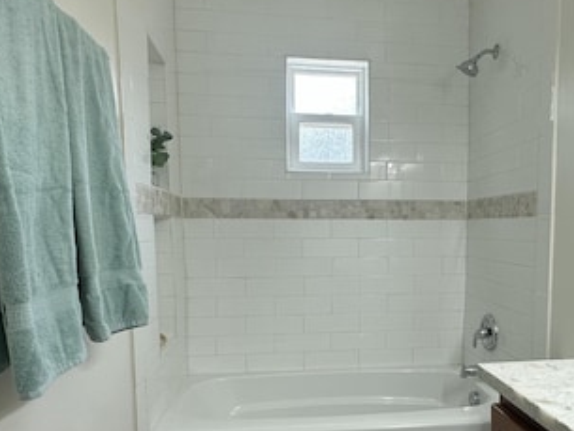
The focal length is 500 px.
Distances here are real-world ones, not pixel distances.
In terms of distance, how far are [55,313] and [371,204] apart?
206 centimetres

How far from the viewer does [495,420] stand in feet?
3.11

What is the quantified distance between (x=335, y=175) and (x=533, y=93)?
1139mm

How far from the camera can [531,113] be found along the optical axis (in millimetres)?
2010

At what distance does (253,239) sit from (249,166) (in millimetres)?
397

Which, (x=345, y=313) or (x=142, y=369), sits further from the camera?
(x=345, y=313)

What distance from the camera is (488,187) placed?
2.49m

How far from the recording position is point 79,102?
1200 millimetres

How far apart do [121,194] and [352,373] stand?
187 cm

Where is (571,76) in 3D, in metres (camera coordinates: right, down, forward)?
(1.02, -0.49, 1.72)

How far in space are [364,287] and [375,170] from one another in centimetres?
66

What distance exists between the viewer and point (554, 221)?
5.81 ft

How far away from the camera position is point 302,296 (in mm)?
2803

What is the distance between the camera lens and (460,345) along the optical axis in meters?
2.78

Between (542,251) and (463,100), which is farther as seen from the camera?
(463,100)

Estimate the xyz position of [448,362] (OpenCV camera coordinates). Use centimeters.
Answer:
(97, 88, 278)

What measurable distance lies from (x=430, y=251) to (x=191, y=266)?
1338 millimetres

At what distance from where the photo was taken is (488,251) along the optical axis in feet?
8.04

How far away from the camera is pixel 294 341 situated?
280 centimetres

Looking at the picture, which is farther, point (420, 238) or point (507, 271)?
point (420, 238)

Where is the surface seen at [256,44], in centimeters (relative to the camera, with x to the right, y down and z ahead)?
(-13, -88, 282)

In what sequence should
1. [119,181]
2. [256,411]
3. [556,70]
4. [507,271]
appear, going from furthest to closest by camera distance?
[256,411] → [507,271] → [556,70] → [119,181]

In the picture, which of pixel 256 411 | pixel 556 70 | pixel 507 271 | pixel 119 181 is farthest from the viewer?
pixel 256 411
